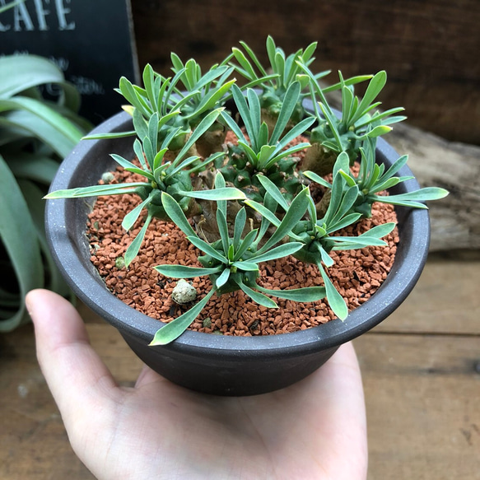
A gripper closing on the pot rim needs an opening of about one hundred eight millimetres.
